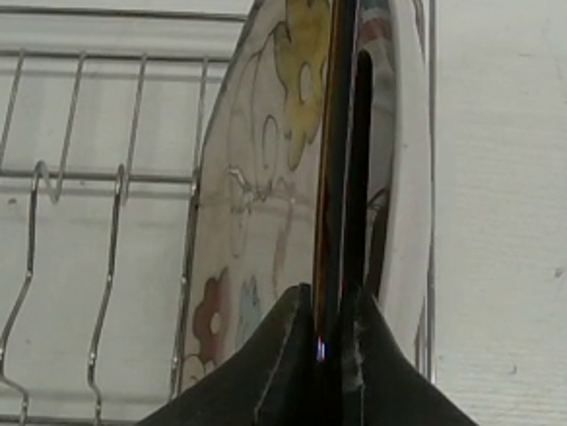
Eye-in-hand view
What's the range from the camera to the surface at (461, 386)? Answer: ~33.9 cm.
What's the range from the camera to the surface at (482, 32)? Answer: ~39.1 cm.
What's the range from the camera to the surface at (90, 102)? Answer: ~39.6 cm.
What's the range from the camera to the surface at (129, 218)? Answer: ~37.6 cm.
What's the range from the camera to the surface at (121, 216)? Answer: ~37.6 cm.
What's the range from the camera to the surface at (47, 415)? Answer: ~35.1 cm.
